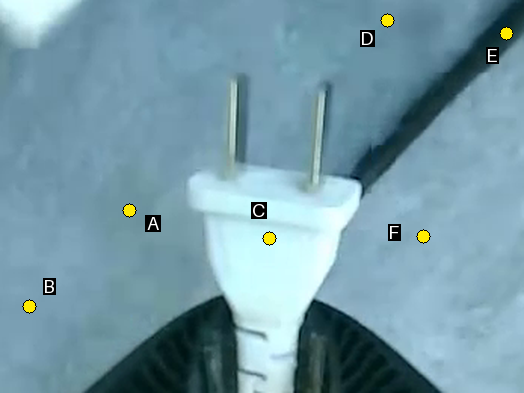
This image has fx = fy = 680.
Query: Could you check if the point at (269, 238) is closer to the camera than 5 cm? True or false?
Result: False.
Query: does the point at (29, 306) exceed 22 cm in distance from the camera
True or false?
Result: False.
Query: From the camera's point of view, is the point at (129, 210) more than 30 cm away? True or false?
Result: False.
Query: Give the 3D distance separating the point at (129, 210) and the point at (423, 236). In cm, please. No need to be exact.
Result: About 6 cm.
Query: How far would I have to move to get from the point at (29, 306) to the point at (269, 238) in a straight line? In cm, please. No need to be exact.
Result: About 7 cm.
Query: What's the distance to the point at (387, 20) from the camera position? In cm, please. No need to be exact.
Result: About 12 cm.
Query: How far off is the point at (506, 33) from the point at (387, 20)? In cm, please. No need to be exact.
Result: About 2 cm.
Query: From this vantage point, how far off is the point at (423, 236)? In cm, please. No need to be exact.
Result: About 14 cm.
